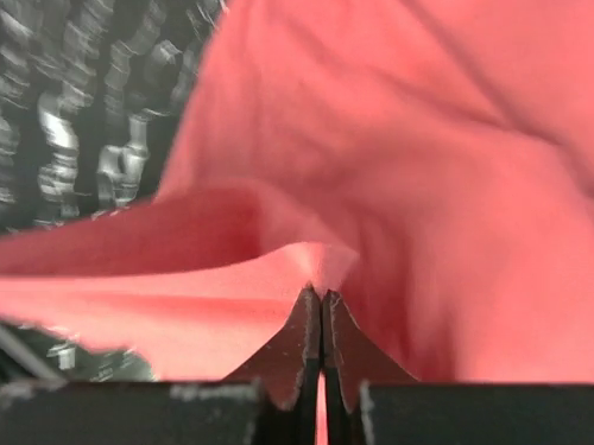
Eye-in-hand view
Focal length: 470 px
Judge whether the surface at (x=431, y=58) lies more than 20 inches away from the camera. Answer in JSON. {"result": false}
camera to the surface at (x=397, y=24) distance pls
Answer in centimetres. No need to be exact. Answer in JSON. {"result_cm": 22}
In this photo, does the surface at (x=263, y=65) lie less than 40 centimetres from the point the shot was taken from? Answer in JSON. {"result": true}
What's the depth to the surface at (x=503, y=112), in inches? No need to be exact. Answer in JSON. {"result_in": 8}
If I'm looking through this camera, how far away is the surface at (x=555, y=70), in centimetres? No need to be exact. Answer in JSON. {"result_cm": 20}
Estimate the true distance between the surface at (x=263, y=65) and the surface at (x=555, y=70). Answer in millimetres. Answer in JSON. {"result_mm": 142}
